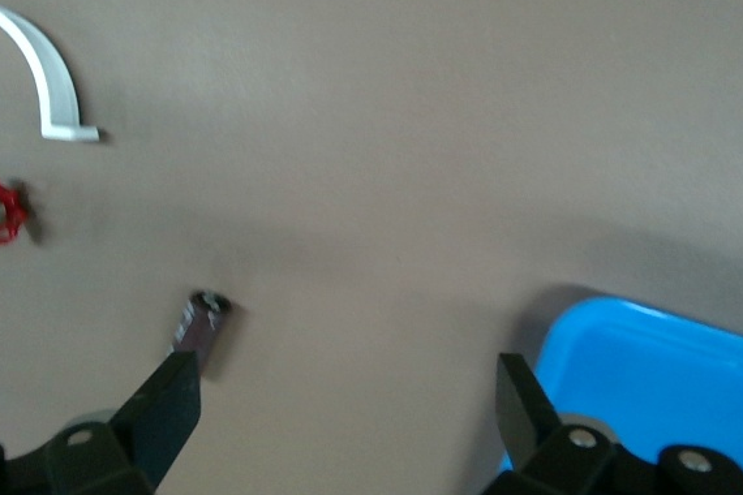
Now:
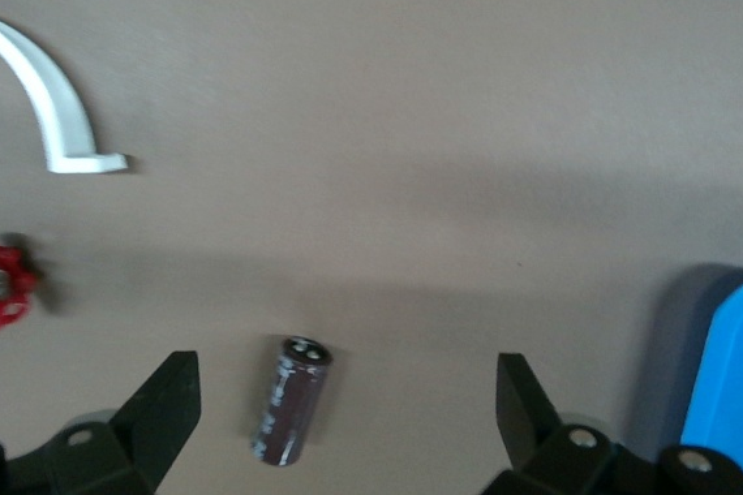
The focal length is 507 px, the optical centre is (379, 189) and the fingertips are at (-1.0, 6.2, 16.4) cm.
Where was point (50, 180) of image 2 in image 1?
[45, 142]
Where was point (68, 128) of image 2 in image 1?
[59, 103]
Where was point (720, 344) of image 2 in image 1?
[556, 350]
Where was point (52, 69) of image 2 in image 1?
[54, 57]
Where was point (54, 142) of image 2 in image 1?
[45, 114]
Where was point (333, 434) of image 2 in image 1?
[226, 374]
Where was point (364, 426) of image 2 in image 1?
[255, 374]
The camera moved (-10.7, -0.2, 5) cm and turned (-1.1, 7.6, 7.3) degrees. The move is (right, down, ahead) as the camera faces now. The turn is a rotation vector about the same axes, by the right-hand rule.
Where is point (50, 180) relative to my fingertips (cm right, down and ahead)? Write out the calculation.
Match in image 1: (45, 142)
Lens distortion: small
Corrected for the turn = (45, 142) rotated by (1.1, -7.6, -7.3) degrees = (-66, 179)
Shift in x = -66 - 50 = -116 px
Pixels from centre = -66 - 379 = -445 px
Depth = (focal length * move right - pixels from centre * move ahead) / shift = (507 * (-10.7) - (-445) * 5) / (-116) = (-5424.9 - (-2225)) / (-116) = -3199.9 / (-116) = 27.6 cm
Right of the camera ≈ -18.1 cm
Down from the camera ≈ -0.5 cm
From the fingertips = (right, down, depth) - fingertips = (-18.1, -0.5, 27.6) - (-1.0, 6.2, 16.4) = (-17.1, -6.7, 11.2) cm
Would closing now pinch that exact spot? no
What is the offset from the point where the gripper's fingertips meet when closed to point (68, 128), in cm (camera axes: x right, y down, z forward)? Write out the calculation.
Match in image 1: (59, 103)
Lens distortion: small
Corrected for the turn = (59, 103) rotated by (1.1, -7.6, -7.3) degrees = (-56, 134)
Shift in x = -56 - 68 = -124 px
Pixels from centre = -56 - 379 = -435 px
Depth = (focal length * move right - pixels from centre * move ahead) / shift = (507 * (-10.7) - (-435) * 5) / (-124) = (-5424.9 - (-2175)) / (-124) = -3249.9 / (-124) = 26.2 cm
Right of the camera ≈ -16.3 cm
Down from the camera ≈ -3.2 cm
From the fingertips = (right, down, depth) - fingertips = (-16.3, -3.2, 26.2) - (-1.0, 6.2, 16.4) = (-15.3, -9.4, 9.8) cm
Would closing now pinch that exact spot? no
